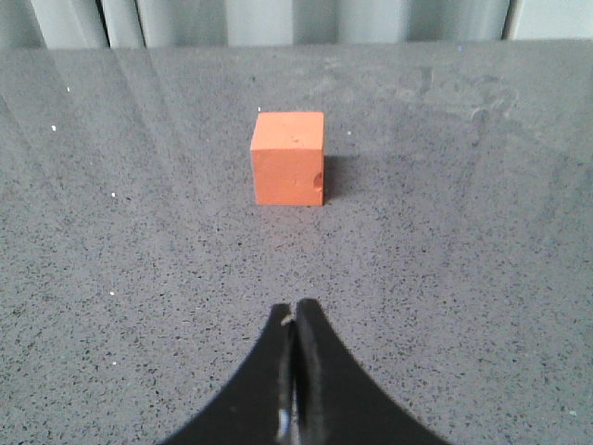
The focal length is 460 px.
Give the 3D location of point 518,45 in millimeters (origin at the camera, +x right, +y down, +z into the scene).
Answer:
(310, -228, 634)

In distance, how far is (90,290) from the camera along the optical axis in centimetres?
34.7

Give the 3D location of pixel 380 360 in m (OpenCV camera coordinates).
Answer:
(0.056, 0.095, 0.293)

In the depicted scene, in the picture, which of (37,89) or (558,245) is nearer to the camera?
(558,245)

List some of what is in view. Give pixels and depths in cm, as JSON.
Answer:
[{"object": "orange cube", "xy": [288, 170], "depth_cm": 38.3}]

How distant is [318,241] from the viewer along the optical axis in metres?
0.374

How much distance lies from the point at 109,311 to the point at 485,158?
1.188 feet

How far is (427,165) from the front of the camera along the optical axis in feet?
1.454

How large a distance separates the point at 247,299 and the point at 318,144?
136 mm

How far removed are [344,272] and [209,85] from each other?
1.151 ft

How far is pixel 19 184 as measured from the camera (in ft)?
1.476

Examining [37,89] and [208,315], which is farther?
[37,89]

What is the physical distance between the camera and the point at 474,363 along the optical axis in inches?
11.35

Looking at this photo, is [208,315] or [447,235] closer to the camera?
[208,315]

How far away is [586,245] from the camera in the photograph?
0.357 meters

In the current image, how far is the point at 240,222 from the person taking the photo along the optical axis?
39.6 cm

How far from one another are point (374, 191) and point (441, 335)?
15.4 centimetres

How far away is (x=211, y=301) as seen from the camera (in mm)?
334
